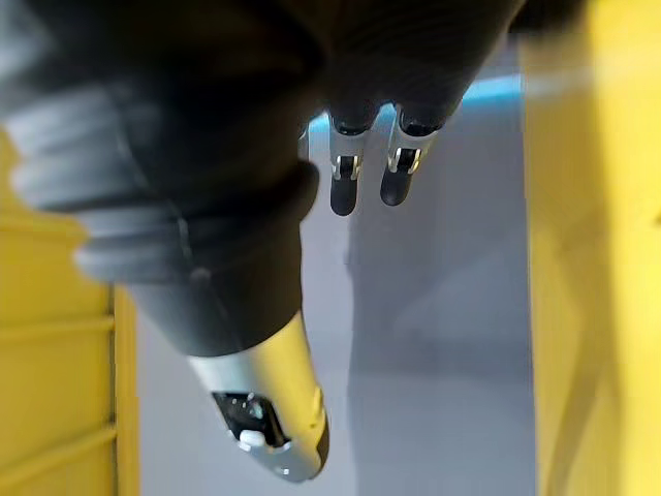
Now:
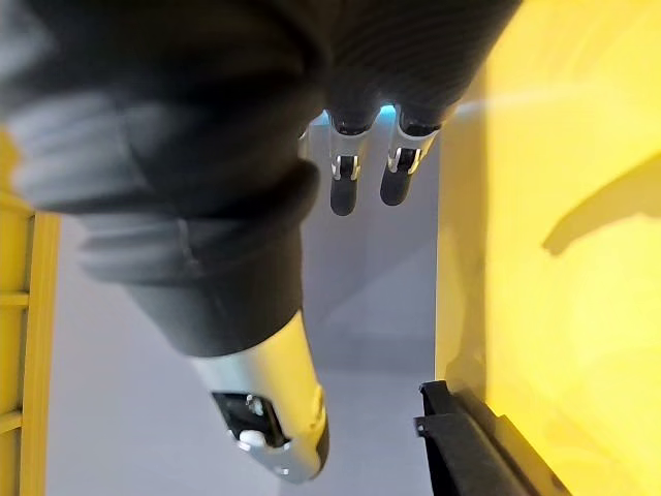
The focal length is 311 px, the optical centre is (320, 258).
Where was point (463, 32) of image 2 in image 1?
on the gripper
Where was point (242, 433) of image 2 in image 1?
on the gripper
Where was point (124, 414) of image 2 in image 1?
[205, 420]
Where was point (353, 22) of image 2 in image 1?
on the gripper
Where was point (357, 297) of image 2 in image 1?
[427, 298]
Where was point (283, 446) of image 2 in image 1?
on the gripper
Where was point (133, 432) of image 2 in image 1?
[215, 437]
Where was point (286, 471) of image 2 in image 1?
on the gripper
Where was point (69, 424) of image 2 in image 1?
[159, 428]
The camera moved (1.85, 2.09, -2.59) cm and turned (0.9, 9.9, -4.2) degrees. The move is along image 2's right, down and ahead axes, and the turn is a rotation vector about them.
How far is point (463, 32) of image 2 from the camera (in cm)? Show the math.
In image 1: it moves with the camera, so can't triangulate
Estimated depth ~ 7.1 cm
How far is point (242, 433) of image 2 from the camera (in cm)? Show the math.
In image 1: it moves with the camera, so can't triangulate
Estimated depth ~ 10.8 cm
